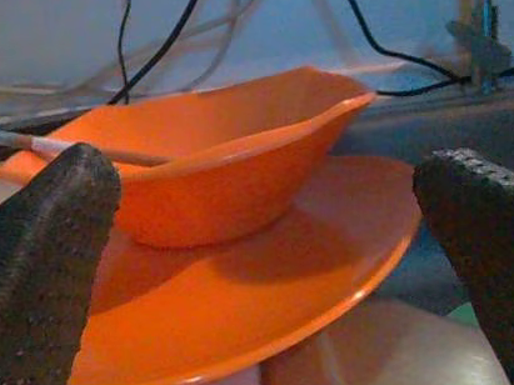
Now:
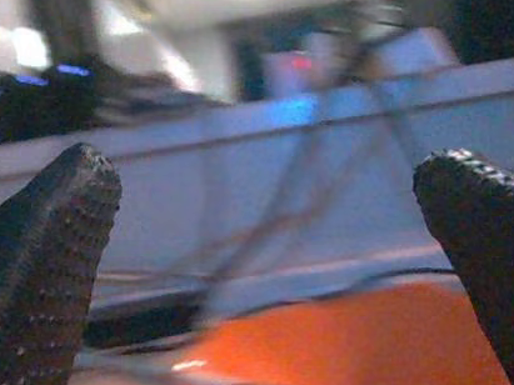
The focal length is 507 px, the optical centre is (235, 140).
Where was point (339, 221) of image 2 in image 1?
[258, 39]
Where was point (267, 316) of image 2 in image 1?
[145, 105]
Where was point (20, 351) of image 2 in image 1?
on the gripper
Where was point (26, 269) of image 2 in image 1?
on the gripper
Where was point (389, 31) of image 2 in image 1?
out of view
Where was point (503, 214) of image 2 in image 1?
on the gripper
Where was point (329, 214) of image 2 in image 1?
[248, 31]
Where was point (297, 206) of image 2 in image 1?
[215, 22]
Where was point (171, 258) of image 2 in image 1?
[85, 73]
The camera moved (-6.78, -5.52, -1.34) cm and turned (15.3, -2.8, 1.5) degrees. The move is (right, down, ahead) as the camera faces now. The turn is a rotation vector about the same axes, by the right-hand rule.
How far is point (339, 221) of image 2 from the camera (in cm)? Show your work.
Match in image 1: (258, 39)
Lens distortion: small
With the camera's turn undone = (258, 39) rotated by (-15.3, 2.8, -1.5) degrees = (282, 175)
Parallax in x = 282 - 339 = -57 px
Pixels from centre = 282 - 235 = 47 px
Depth = (focal length × move right - pixels from centre × move ahead) / parallax = (507 × (-6.78) - 47 × (-1.34)) / (-57) = (-3437.46 - (-62.98)) / (-57) = -3374.48 / (-57) = 59.2 cm
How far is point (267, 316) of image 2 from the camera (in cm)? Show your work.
Match in image 1: (145, 105)
Lens distortion: small
With the camera's turn undone = (145, 105) rotated by (-15.3, 2.8, -1.5) degrees = (170, 244)
Parallax in x = 170 - 267 = -97 px
Pixels from centre = 170 - 235 = -65 px
Depth = (focal length × move right - pixels from centre × move ahead) / parallax = (507 × (-6.78) - (-65) × (-1.34)) / (-97) = (-3437.46 - 87.1) / (-97) = -3524.56 / (-97) = 36.3 cm
